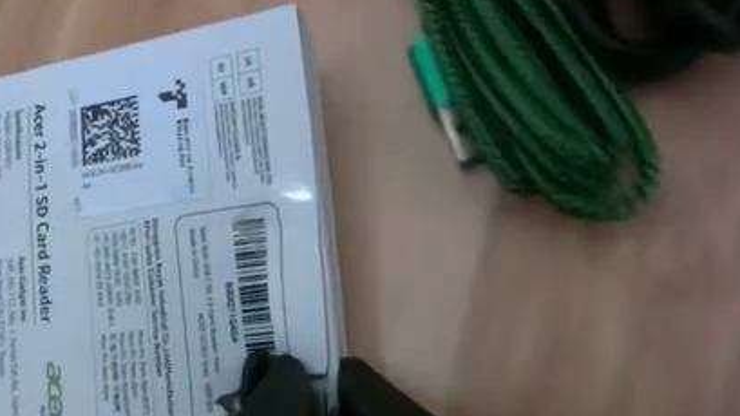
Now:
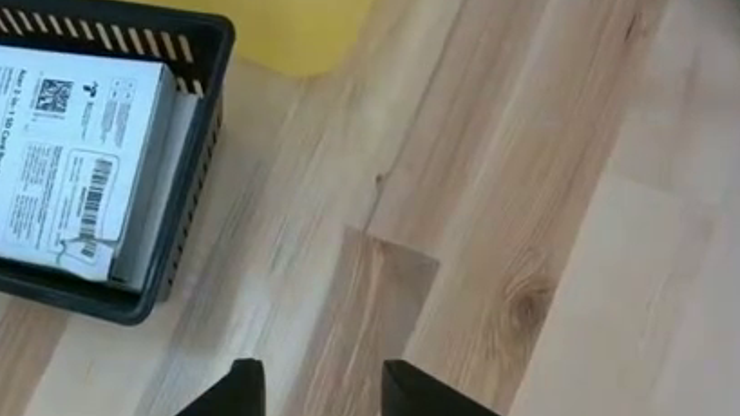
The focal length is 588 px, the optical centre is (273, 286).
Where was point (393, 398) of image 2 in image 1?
on the gripper
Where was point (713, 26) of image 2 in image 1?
out of view
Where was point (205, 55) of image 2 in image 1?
out of view
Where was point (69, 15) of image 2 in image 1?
out of view
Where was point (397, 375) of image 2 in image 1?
on the gripper
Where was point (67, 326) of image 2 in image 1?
out of view
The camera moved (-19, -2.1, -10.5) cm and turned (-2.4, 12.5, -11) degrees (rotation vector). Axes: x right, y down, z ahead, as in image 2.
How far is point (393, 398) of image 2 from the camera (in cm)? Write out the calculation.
Same point in image 1: it moves with the camera, so can't triangulate
Depth ≈ 9.6 cm
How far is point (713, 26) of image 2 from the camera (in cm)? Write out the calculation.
Same point in image 1: out of view, so can't triangulate
Depth ≈ 23.6 cm
